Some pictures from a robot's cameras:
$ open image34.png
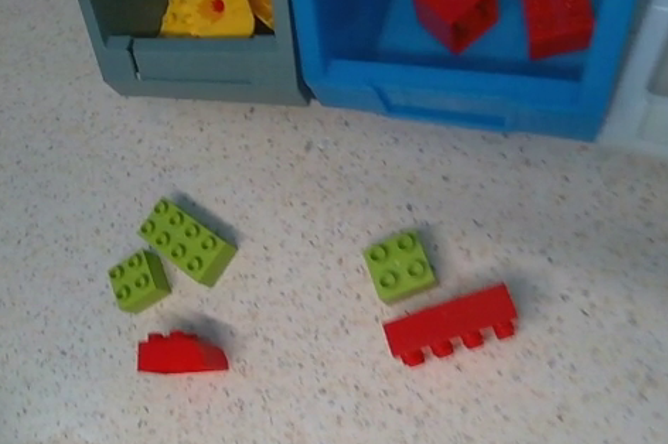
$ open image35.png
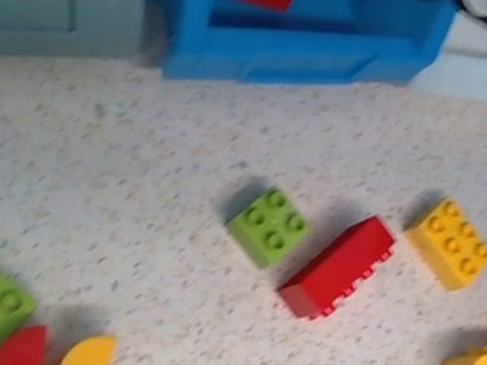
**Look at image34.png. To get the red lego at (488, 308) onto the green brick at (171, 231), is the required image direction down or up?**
Up.

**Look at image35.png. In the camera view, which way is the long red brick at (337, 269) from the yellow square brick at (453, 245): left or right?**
Left.

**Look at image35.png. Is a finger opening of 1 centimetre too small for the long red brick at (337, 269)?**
Yes.

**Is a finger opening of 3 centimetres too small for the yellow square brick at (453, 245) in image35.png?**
Yes.

